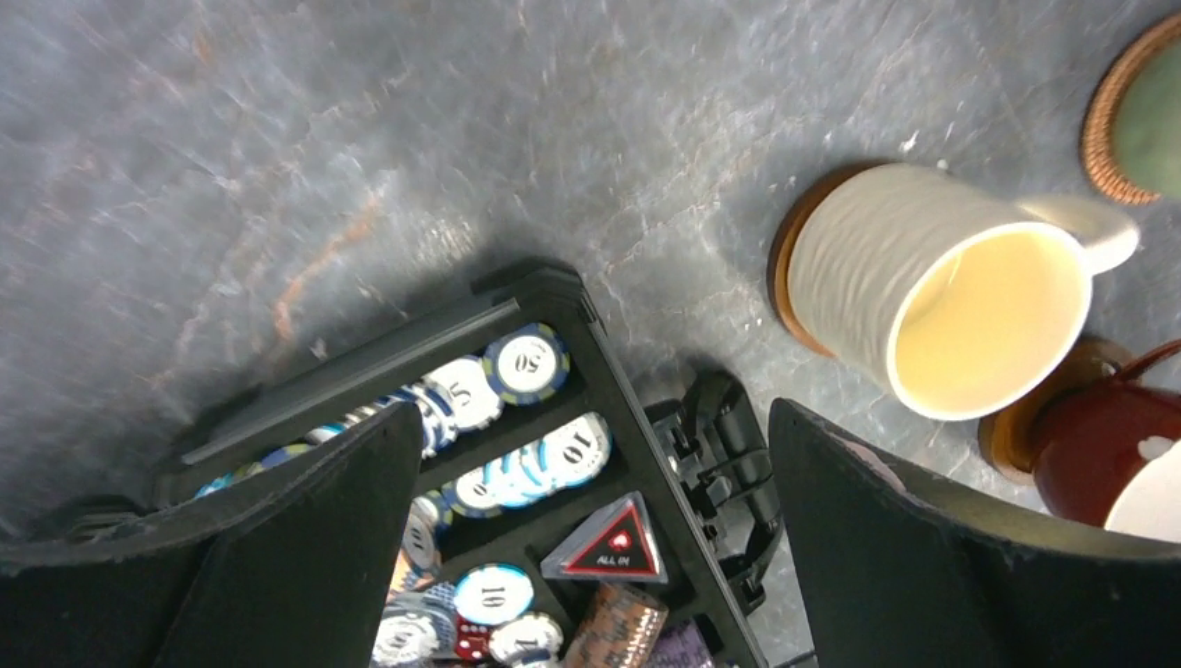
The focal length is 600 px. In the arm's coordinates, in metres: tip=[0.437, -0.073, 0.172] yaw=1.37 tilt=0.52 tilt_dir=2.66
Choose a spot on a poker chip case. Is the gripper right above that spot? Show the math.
Poker chip case: at (535, 292)
Going straight down, the gripper lands at: (552, 279)
Gap right in the image ≈ -0.007 m
Gap up in the image ≈ -0.004 m
Image right, in the arm's axes = (cos(yaw), sin(yaw)) = (cos(1.37), sin(1.37)) = (0.199, 0.980)
Image up, in the arm's axes = (-sin(yaw), cos(yaw)) = (-0.980, 0.199)
Move = gap right · image right + gap up · image up = -0.007 · (0.199, 0.980) + (-0.004) · (-0.980, 0.199) = (0.003, -0.008) m
Goal = tip + move = (0.437, -0.073) + (0.003, -0.008) = (0.440, -0.081) m
Length of the move = √(0.003² + (-0.008)²) = 0.009 m
Lined up (within 0.02 m)? 0.009 < 0.02, so yes
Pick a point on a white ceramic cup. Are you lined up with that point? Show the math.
White ceramic cup: at (965, 341)
Going straight down, the gripper lands at: (552, 279)
Gap right in the image ≈ 0.199 m
Gap up in the image ≈ -0.040 m
Image right, in the arm's axes = (cos(yaw), sin(yaw)) = (cos(1.37), sin(1.37)) = (0.199, 0.980)
Image up, in the arm's axes = (-sin(yaw), cos(yaw)) = (-0.980, 0.199)
Move = gap right · image right + gap up · image up = 0.199 · (0.199, 0.980) + (-0.040) · (-0.980, 0.199) = (0.079, 0.187) m
Goal = tip + move = (0.437, -0.073) + (0.079, 0.187) = (0.516, 0.114) m
Length of the move = √(0.079² + 0.187²) = 0.203 m
Lined up (within 0.02 m)? 0.203 ≥ 0.02, so no
